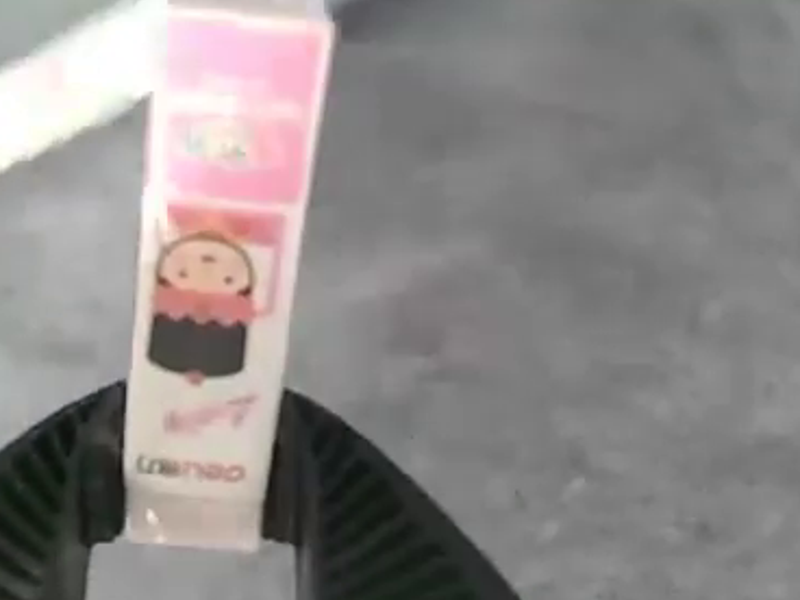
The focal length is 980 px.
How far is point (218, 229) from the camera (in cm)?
10.1
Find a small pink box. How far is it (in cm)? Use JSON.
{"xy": [240, 96], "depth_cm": 9.3}
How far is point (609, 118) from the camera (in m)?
0.154
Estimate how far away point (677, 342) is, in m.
0.169
